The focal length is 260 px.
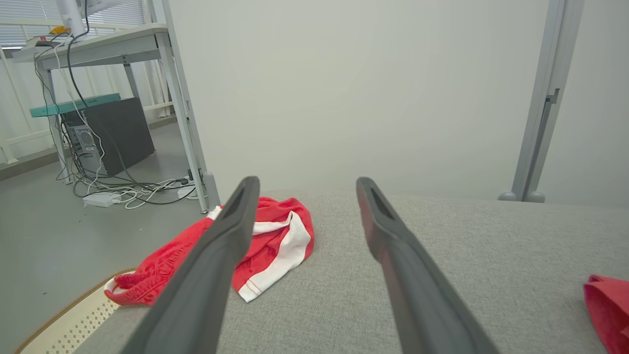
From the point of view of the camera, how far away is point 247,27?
2.202ft

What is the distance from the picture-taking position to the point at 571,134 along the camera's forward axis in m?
0.55

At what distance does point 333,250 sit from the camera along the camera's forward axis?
0.32 meters

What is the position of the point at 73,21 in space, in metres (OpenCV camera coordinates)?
(-1.026, -0.663, 0.991)

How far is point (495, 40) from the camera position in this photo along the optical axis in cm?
51.9

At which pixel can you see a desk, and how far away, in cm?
[103,44], 103.6 cm

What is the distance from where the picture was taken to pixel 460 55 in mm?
551

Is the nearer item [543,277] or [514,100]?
[543,277]

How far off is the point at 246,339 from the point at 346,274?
0.377ft

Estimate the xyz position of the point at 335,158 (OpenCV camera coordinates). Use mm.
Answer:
(63, -55, 750)

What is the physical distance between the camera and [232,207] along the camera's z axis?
0.281 feet

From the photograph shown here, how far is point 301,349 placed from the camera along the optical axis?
0.21 metres

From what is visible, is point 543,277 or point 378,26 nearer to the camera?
point 543,277

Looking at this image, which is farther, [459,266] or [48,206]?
[48,206]

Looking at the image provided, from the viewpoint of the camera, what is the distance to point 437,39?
21.69 inches

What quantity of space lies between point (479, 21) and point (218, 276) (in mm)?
688

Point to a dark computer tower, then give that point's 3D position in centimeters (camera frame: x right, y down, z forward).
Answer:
(113, 136), at (-128.5, -26.1, 157.9)

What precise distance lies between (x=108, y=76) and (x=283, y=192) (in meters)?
3.03

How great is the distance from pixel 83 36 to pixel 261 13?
967 mm
